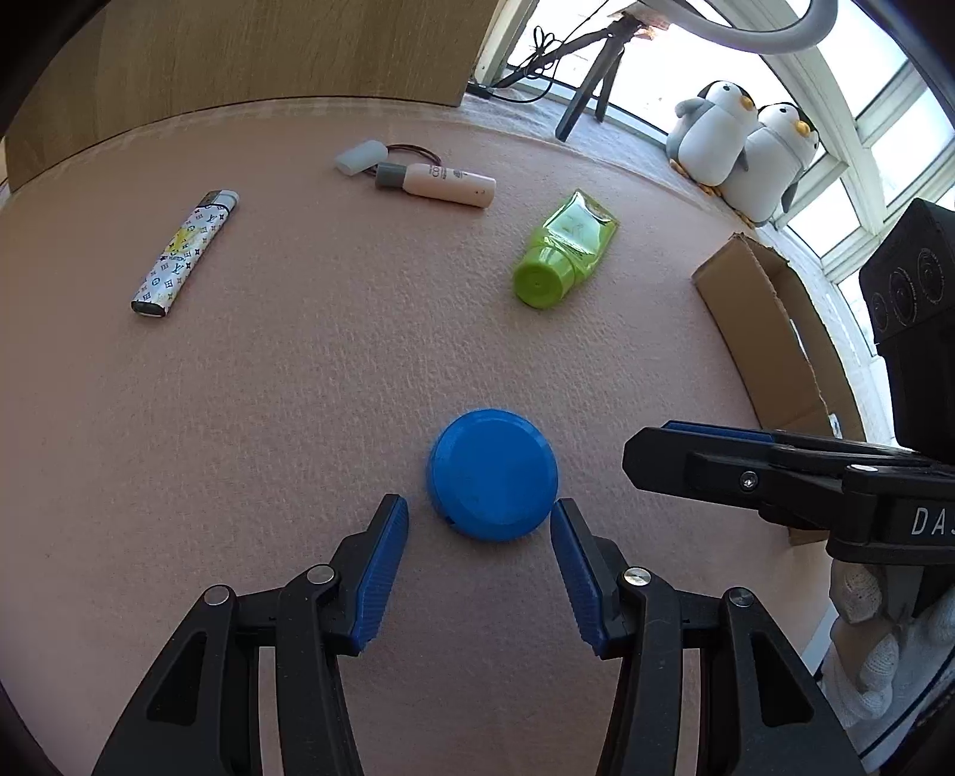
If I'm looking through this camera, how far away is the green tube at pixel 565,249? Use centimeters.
Around 18.5 cm
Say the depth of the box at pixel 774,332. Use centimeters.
Around 20.5 cm
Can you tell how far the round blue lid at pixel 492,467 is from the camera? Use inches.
Around 5.1 in
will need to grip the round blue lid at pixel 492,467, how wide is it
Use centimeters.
Around 4.9 cm
